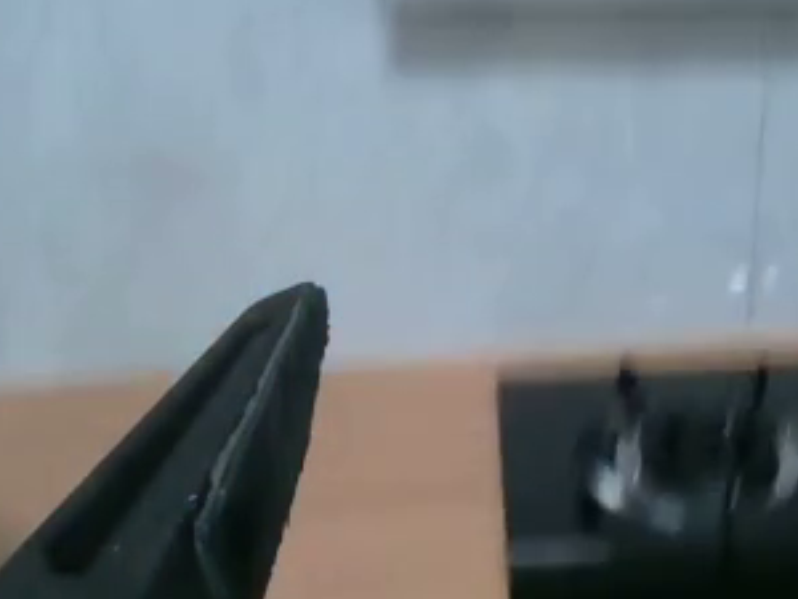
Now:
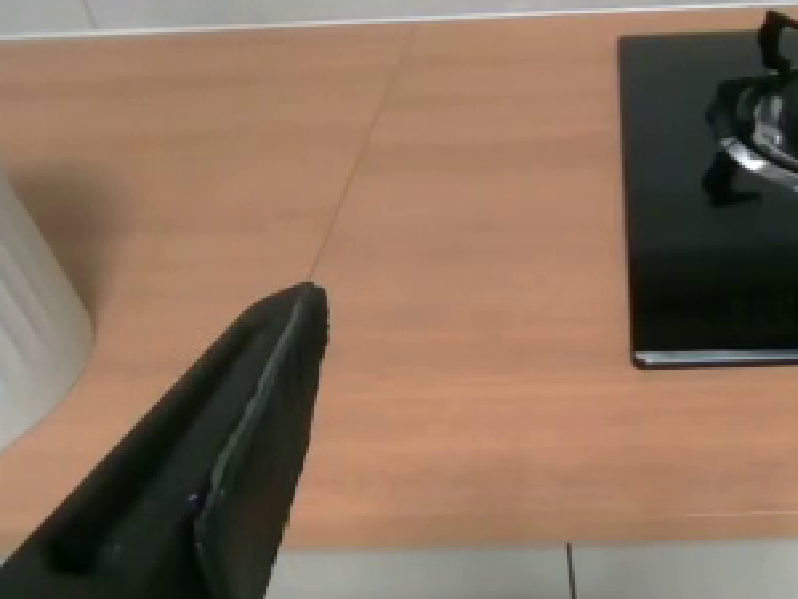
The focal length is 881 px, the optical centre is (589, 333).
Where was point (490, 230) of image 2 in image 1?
[383, 571]
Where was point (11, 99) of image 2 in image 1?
out of view
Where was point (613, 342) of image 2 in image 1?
out of view
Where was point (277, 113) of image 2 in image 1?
hidden
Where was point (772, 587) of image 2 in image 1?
out of view
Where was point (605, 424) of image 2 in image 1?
out of view
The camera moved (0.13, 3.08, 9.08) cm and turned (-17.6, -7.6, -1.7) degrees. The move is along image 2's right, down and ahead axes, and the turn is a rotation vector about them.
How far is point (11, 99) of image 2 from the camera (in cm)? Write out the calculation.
Same point in image 1: out of view, so can't triangulate
Estimated depth: about 67.7 cm
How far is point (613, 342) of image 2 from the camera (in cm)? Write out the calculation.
Same point in image 1: out of view, so can't triangulate
Estimated depth: about 45.2 cm
